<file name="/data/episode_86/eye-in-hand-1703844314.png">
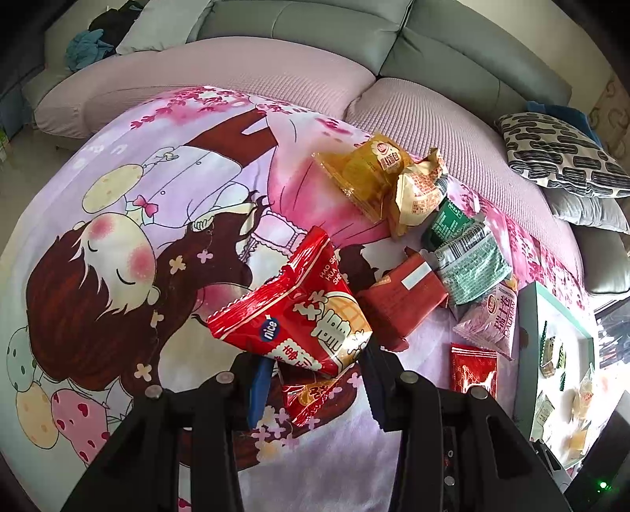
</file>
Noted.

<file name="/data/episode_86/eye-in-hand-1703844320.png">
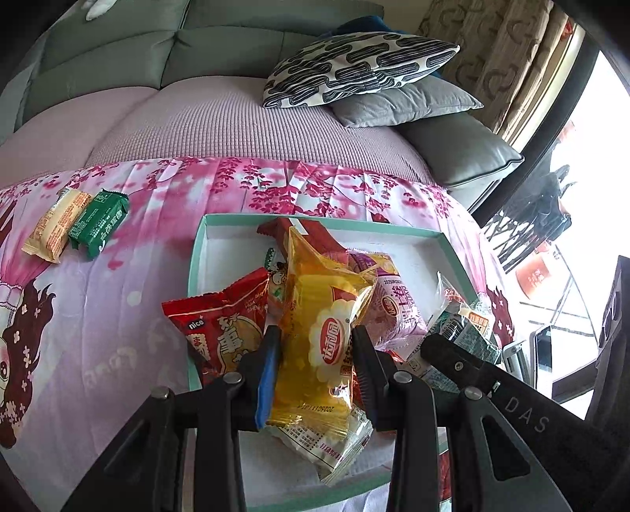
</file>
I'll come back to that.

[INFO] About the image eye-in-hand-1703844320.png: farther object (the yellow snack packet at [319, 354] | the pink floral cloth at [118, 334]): the pink floral cloth
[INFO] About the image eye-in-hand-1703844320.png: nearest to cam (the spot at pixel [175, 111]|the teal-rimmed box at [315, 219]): the teal-rimmed box at [315, 219]
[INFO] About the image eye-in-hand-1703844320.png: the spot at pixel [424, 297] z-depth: 25.4 centimetres
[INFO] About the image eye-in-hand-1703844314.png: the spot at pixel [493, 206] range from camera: 29.0 centimetres
